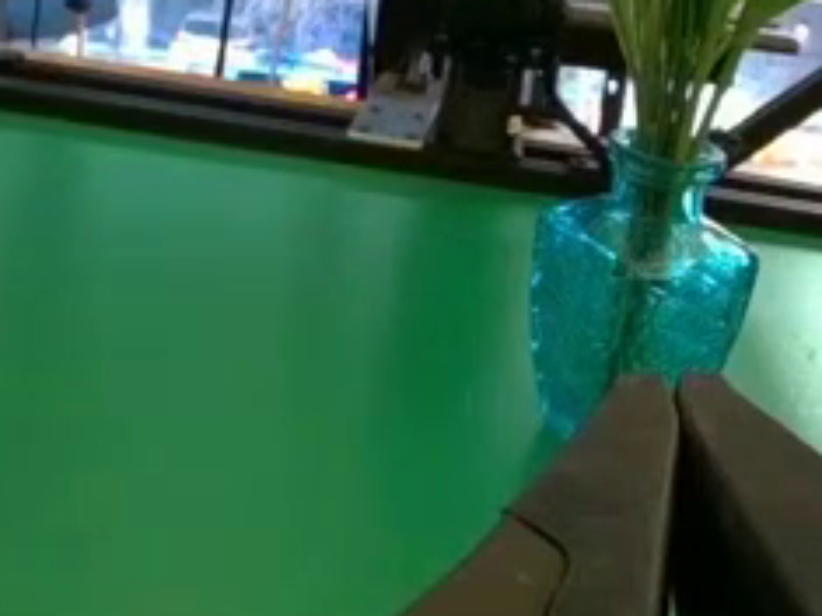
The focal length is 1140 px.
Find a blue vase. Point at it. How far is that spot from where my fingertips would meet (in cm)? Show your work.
Where the fingertips would meet: at (675, 417), depth: about 11.0 cm
Blue vase: at (641, 274), depth: about 43.2 cm
Ahead = object depth - fingertip depth = 43.2 - 11.0 = 32.2 cm
Right of the fingertips: about 1.7 cm
Down from the fingertips: about 0.2 cm
Total distance = sqrt(ahead^2 + right^2 + down^2) = sqrt(32.2^2 + 1.7^2 + 0.2^2) = 32.2 cm
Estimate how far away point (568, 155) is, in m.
0.81
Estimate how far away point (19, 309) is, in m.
0.50
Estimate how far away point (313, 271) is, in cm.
59.5
